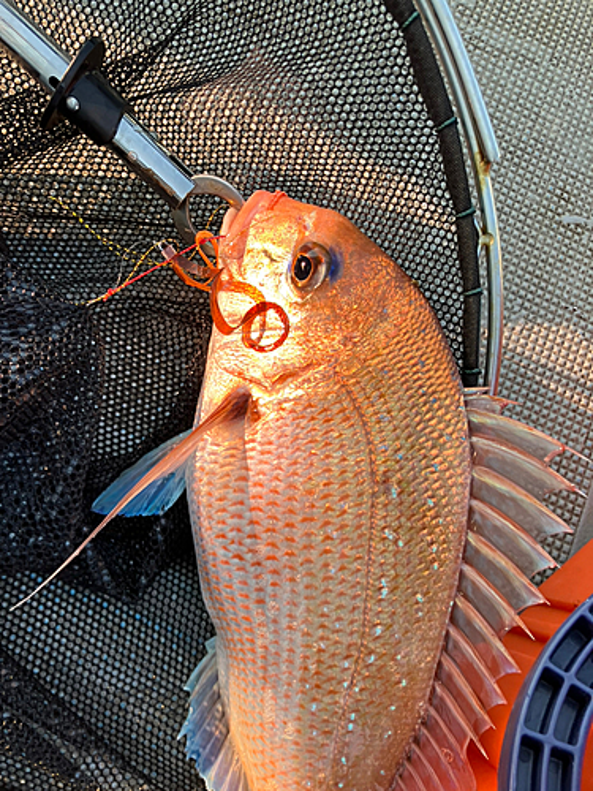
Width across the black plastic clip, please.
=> 3.5 centimetres.
